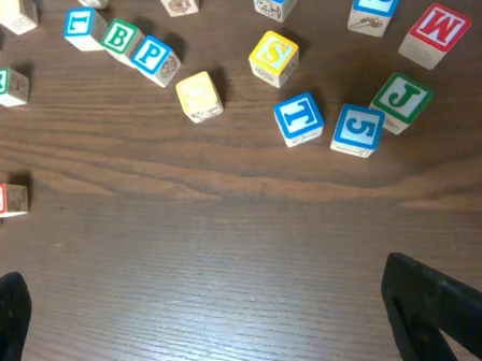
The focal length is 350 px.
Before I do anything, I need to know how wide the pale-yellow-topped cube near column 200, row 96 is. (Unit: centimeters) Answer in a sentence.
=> From the image, the width of the pale-yellow-topped cube near column 200, row 96 is estimated at 3.2 cm.
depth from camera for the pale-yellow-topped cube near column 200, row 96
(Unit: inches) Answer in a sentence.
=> From where the picture was taken, the pale-yellow-topped cube near column 200, row 96 is about 11.5 in away.
